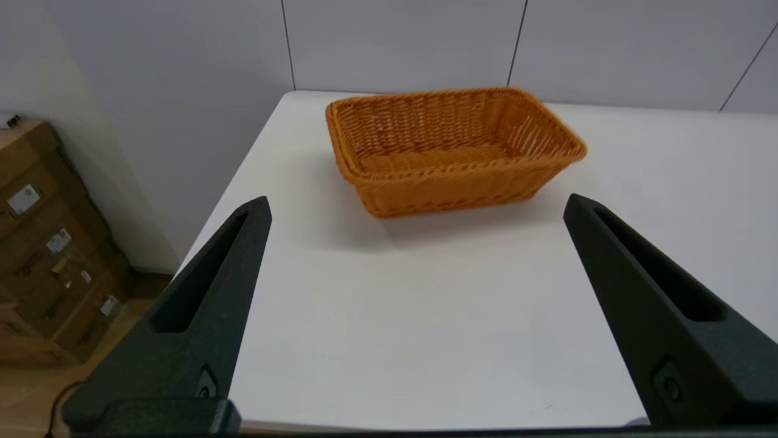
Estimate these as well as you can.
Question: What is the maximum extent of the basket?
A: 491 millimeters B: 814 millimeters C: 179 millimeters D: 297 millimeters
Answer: D

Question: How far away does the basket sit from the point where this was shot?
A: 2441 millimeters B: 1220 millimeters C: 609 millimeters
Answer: C

